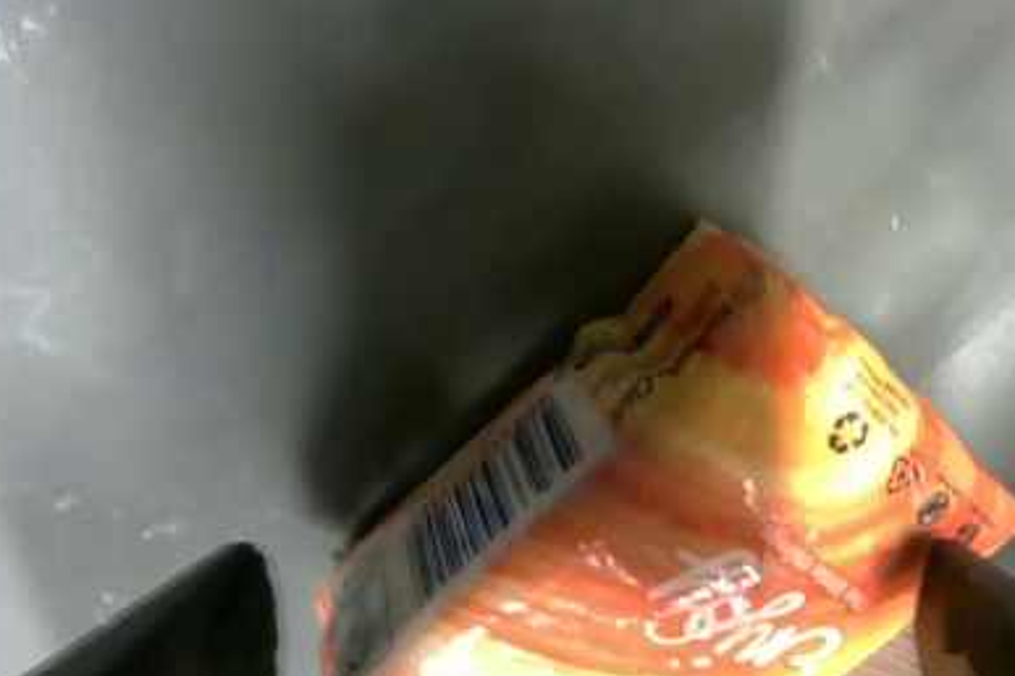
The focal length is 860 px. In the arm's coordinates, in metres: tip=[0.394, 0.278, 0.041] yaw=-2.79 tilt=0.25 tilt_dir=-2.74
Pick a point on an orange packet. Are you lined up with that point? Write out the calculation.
Orange packet: pixel (638, 575)
Spot straight below the gripper: (588, 586)
Gap right in the image: about 0.003 m
Gap up in the image: about 0.010 m
Image right, in the arm's axes = (cos(yaw), sin(yaw)) = (cos(-2.79), sin(-2.79)) = (-0.939, -0.344)
Image up, in the arm's axes = (-sin(yaw), cos(yaw)) = (0.344, -0.939)
Move = gap right * image right + gap up * image up = 0.003 * (-0.939, -0.344) + 0.010 * (0.344, -0.939) = (0.001, -0.010) m
New position = tip + move = (0.394, 0.278) + (0.001, -0.010) = (0.395, 0.268) m
Length of the move = sqrt(0.001^2 + (-0.010)^2) = 0.010 m
Lined up (within 0.02 m)? 0.010 < 0.02, so yes
